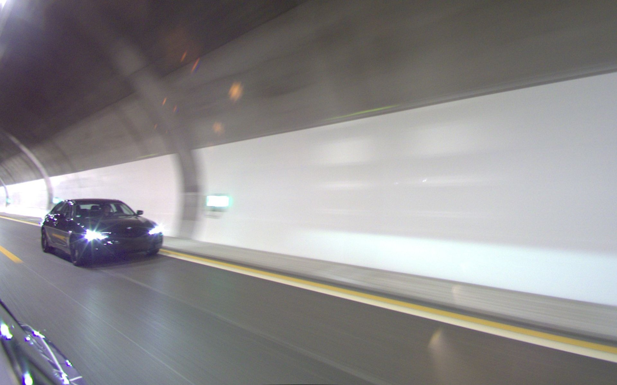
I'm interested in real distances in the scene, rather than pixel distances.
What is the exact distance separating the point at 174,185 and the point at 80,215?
3.37 m

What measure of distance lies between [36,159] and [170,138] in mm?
18867

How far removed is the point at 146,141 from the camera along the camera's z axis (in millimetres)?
12515

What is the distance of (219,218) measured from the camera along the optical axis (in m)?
10.1

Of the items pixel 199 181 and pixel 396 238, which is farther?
pixel 199 181

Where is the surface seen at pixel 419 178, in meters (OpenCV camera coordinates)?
(2.18, -0.23, 6.04)

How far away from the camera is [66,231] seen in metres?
8.15

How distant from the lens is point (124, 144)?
545 inches

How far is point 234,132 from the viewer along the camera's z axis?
915cm

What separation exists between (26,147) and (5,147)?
5.24 metres

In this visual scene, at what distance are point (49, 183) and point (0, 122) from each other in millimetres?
5150

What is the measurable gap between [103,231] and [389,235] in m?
7.31

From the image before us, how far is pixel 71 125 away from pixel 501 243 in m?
18.2

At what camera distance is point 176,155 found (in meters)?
11.5

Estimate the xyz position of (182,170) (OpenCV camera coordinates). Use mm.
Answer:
(-4396, -739, 11586)

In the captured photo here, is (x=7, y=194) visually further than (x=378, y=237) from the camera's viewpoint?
Yes

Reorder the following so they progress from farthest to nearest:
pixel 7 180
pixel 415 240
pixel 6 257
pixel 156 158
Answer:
pixel 7 180 → pixel 156 158 → pixel 6 257 → pixel 415 240

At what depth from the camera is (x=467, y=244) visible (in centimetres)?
537

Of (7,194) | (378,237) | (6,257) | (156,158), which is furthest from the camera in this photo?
(7,194)

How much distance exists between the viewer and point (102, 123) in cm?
1376

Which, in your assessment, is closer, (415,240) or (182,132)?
(415,240)

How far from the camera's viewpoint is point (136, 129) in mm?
12384

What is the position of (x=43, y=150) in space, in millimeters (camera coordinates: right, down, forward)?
(-16927, -2594, 20837)
